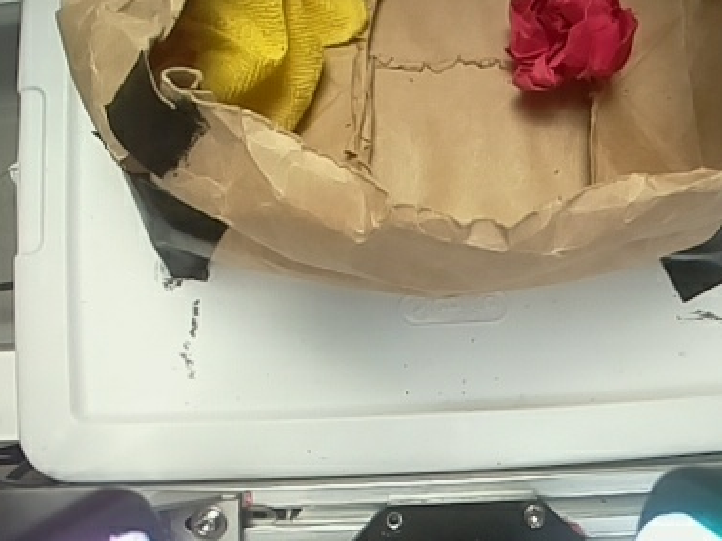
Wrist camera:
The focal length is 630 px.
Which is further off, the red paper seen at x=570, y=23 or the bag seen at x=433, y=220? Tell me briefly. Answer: That's the red paper.
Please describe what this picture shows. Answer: The picture shows an open brown paper bag, secured with black tape to a white plastic surface, containing a yellow cloth and a crumpled red item, with parts of a robotic gripper visible along the bottom edge.
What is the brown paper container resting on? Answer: The brown paper container is resting on a white plastic surface.
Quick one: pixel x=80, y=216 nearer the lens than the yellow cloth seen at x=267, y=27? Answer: no
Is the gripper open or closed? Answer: It appears to be open.
